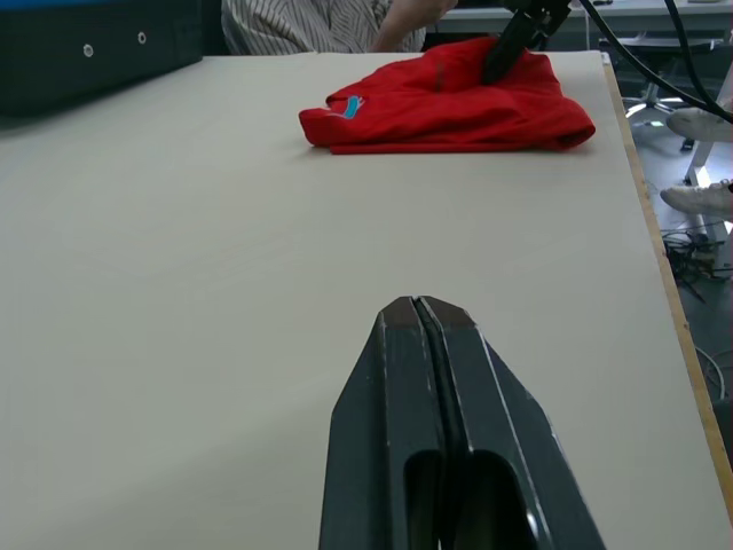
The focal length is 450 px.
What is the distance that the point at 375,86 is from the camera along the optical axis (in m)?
0.457

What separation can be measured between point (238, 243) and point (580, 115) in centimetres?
27.3

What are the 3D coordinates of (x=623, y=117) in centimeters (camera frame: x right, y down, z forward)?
(23.2, -14.1, 40.2)

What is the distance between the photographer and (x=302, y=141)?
15.90 inches

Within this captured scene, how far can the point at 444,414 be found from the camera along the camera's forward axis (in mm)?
63

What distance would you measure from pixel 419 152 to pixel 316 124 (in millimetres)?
90

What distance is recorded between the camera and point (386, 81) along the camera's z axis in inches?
17.95

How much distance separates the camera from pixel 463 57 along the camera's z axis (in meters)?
0.440

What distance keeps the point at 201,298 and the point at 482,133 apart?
0.255 m

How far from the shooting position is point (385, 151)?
0.368 meters

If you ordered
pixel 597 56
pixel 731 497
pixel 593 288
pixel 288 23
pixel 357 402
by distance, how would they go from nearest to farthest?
pixel 357 402
pixel 731 497
pixel 593 288
pixel 597 56
pixel 288 23

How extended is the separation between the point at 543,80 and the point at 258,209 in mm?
307

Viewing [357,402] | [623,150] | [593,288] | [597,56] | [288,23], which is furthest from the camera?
[288,23]

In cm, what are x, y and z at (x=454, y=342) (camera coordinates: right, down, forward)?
(1.4, 1.1, 7.3)

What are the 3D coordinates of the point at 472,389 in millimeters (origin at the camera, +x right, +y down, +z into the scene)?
(15, 17, 65)

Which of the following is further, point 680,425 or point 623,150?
point 623,150

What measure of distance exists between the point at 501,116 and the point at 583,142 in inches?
2.77

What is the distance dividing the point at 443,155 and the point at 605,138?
13.6 cm

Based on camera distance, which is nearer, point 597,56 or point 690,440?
point 690,440

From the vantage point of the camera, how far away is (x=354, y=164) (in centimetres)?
35.3

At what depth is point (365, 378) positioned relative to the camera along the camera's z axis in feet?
0.236

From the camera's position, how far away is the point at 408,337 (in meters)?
0.074

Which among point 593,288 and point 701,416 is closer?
point 701,416
